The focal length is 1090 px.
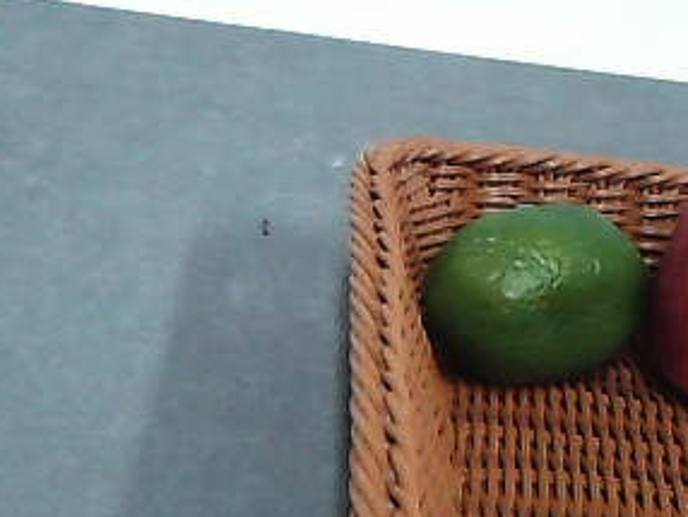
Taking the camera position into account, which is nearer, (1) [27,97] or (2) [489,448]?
(2) [489,448]

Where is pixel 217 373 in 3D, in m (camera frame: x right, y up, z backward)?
(-0.043, -0.040, -0.373)

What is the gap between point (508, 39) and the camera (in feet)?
2.481

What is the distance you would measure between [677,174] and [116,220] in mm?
228

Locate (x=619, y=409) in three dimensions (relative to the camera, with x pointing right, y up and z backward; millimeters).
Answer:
(92, -50, -357)

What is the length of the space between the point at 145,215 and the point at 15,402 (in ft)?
0.478

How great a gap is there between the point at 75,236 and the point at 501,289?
0.197m

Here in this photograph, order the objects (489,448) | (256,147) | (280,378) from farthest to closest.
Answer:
(256,147) → (280,378) → (489,448)

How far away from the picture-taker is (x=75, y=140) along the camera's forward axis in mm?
538

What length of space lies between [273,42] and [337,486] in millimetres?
449

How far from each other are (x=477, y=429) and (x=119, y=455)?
0.110m

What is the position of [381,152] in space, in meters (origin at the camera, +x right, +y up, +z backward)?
(0.013, 0.037, -0.392)

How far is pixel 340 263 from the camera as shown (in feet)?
1.500

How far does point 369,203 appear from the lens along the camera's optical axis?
35.2 centimetres

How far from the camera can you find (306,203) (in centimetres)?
50.7

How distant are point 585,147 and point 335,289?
24.0 cm

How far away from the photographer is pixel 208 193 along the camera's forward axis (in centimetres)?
50.3

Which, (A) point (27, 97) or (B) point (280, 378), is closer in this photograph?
(B) point (280, 378)

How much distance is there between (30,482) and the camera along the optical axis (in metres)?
0.312

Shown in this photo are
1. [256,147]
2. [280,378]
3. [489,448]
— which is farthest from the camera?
[256,147]

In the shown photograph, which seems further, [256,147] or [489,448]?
[256,147]

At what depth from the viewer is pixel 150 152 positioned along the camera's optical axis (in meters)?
0.536

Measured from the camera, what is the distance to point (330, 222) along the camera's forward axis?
1.610 feet
